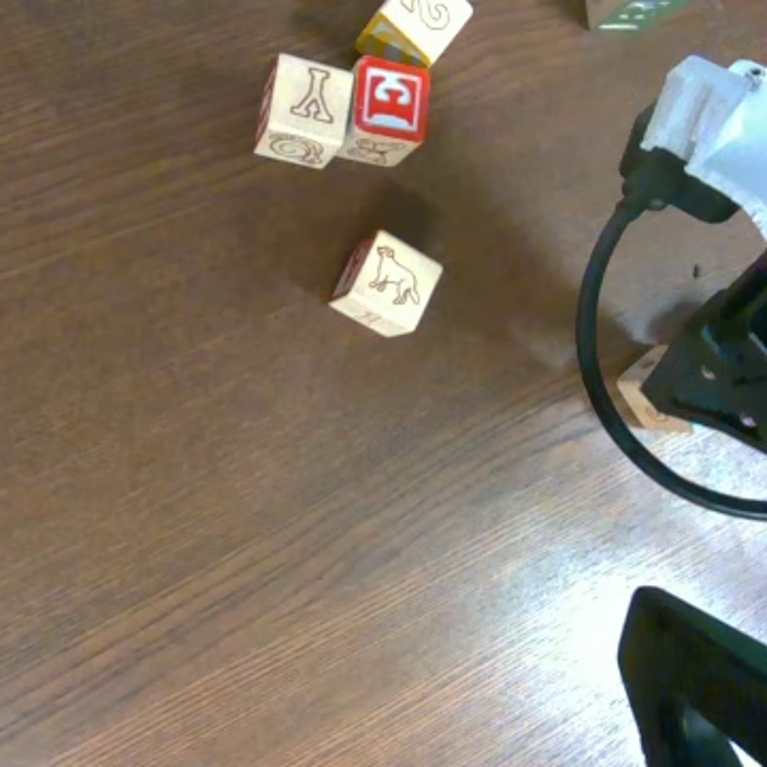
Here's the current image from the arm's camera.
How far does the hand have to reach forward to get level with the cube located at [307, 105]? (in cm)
21.2 cm
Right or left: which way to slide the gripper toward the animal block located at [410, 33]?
Right
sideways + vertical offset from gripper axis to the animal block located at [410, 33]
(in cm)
4.9 cm to the right, 7.8 cm up
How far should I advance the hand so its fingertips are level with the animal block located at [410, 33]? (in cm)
23.5 cm
